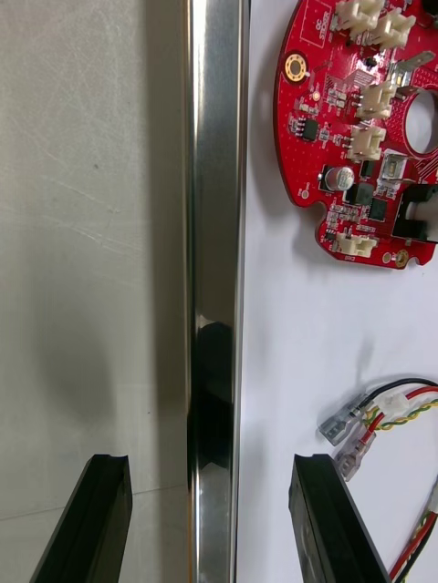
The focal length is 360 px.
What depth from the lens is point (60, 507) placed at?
4.71 inches

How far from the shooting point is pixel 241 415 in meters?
0.130

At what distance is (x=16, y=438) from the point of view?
109 mm

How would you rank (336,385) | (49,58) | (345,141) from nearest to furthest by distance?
(49,58) → (345,141) → (336,385)

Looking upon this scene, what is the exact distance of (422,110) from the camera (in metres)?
0.119

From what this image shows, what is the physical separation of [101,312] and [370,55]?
111 millimetres

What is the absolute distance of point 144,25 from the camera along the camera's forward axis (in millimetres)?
91

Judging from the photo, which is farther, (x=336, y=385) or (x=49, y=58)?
(x=336, y=385)

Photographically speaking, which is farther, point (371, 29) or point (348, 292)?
point (348, 292)

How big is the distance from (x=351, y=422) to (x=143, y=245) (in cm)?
10.8

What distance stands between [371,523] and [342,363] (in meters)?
0.089

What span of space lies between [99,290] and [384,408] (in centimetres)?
12.2

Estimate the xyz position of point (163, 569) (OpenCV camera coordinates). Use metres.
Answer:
(-0.018, 0.108, 0.138)

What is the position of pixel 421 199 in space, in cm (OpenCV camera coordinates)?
(6.9, -3.0, 11.7)

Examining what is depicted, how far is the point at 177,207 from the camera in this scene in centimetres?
10.5

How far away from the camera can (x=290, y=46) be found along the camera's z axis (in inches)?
3.88

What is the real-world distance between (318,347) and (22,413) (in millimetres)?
100

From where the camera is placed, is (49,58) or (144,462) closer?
(49,58)

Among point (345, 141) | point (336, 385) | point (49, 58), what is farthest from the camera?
point (336, 385)

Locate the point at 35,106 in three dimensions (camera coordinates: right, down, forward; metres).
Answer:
(-0.044, -0.046, 0.089)

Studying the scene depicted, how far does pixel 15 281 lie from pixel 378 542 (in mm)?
196

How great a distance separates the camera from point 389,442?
0.154 meters

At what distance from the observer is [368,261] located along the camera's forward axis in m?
0.124
